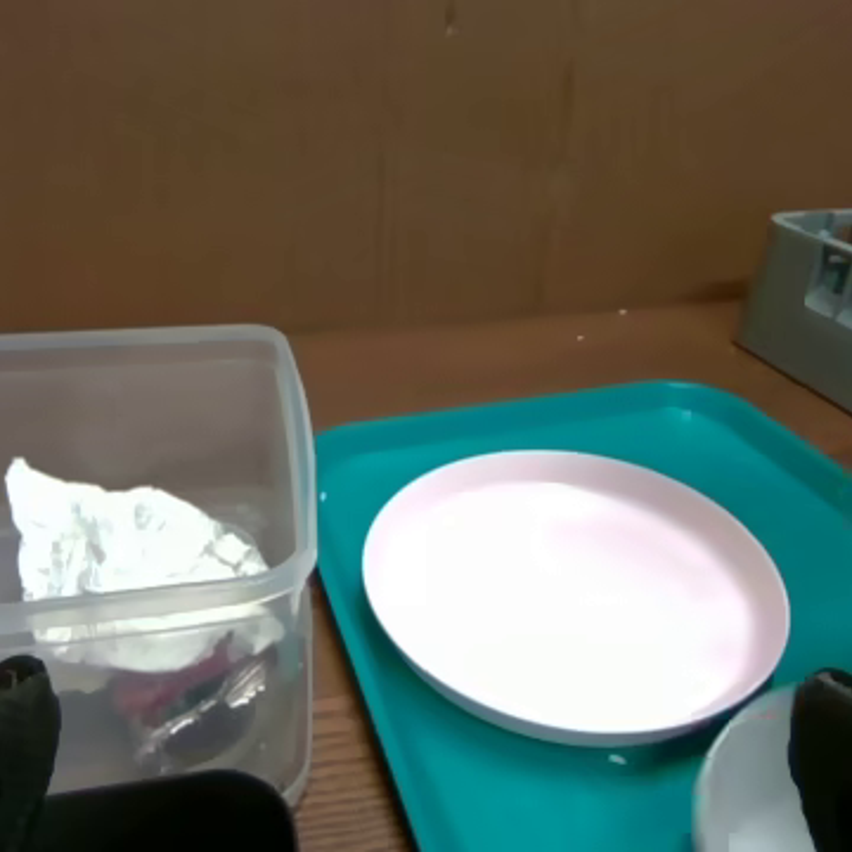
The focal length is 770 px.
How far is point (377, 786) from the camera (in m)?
0.271
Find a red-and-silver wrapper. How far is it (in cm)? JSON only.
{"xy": [181, 687], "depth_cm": 22.3}
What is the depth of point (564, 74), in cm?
57.6
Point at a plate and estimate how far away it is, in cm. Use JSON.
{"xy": [581, 590], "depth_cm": 35.8}
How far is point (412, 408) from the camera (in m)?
0.516
